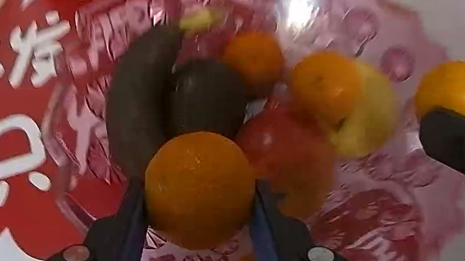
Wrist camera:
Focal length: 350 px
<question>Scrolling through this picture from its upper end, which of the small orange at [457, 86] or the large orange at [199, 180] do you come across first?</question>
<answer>The small orange.</answer>
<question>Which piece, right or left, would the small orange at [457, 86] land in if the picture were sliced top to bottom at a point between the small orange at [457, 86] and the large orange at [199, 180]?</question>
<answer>Right.</answer>
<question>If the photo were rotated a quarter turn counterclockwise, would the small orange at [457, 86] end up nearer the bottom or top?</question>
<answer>Top.</answer>
